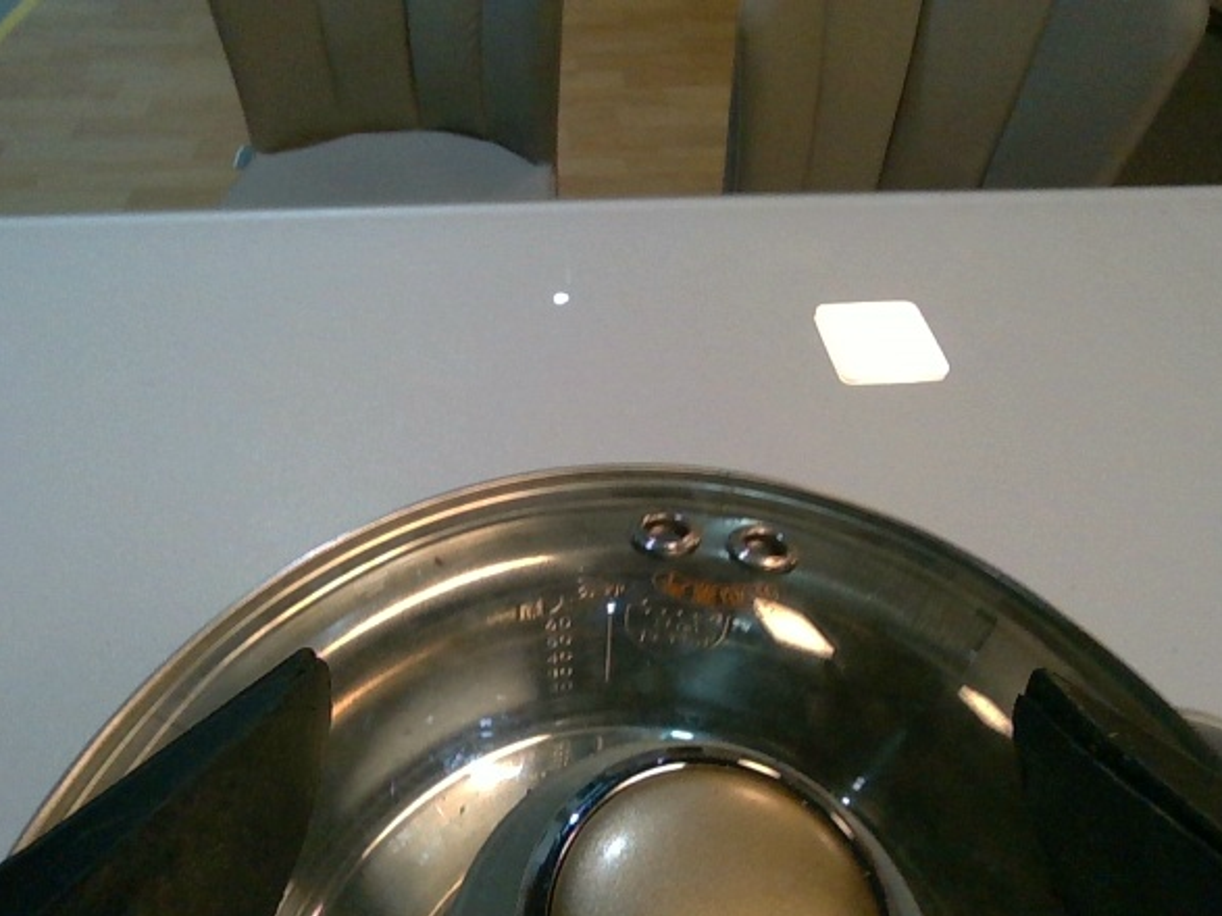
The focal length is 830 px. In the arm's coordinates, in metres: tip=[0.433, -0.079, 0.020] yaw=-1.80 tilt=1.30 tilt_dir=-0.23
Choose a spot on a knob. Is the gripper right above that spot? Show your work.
Knob: pixel (710, 894)
Going straight down, the gripper lands at: (661, 715)
Offset right in the image ≈ 0.004 m
Offset up in the image ≈ -0.023 m
Image right, in the arm's axes = (cos(yaw), sin(yaw)) = (cos(-1.80), sin(-1.80)) = (-0.227, -0.974)
Image up, in the arm's axes = (-sin(yaw), cos(yaw)) = (0.974, -0.227)
Move = offset right × image right + offset up × image up = 0.004 × (-0.227, -0.974) + (-0.023) × (0.974, -0.227) = (-0.023, 0.001) m
New position = tip + move = (0.433, -0.079) + (-0.023, 0.001) = (0.410, -0.078) m
Distance to move = √((-0.023)² + 0.001²) = 0.023 m
Lined up (within 0.02 m)? 0.023 ≥ 0.02, so no
